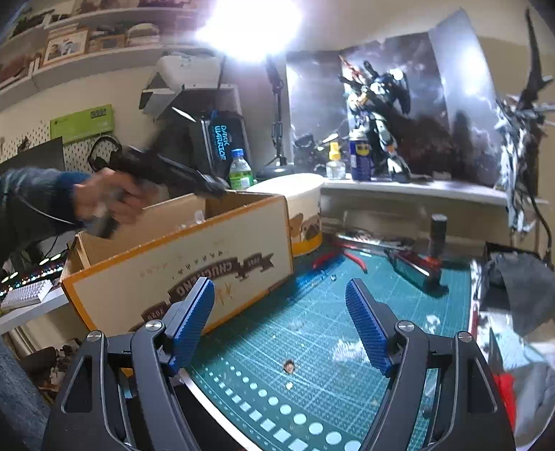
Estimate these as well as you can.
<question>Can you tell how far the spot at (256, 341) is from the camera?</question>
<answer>The estimated depth of the spot at (256, 341) from the camera is 10in.</answer>
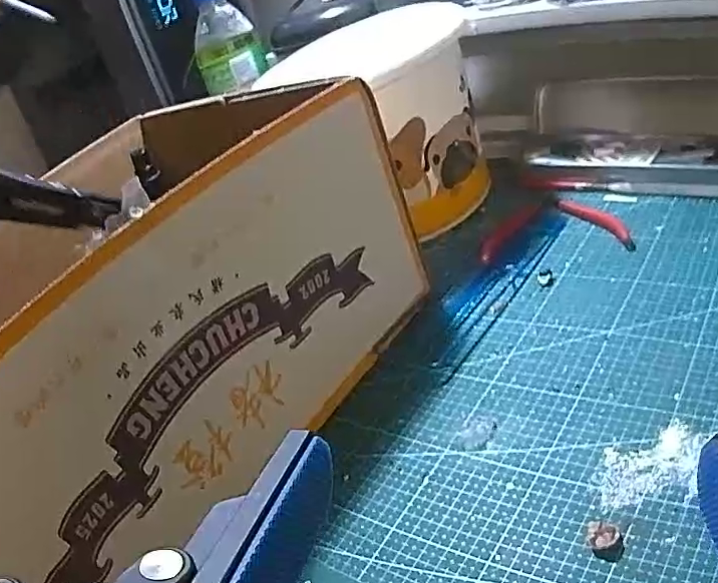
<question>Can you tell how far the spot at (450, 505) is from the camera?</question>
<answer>The estimated depth of the spot at (450, 505) from the camera is 10in.</answer>
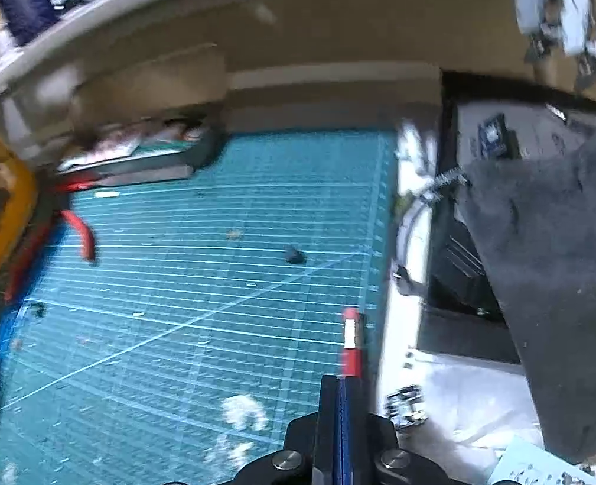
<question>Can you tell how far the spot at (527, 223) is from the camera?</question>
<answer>The estimated depth of the spot at (527, 223) from the camera is 4in.</answer>
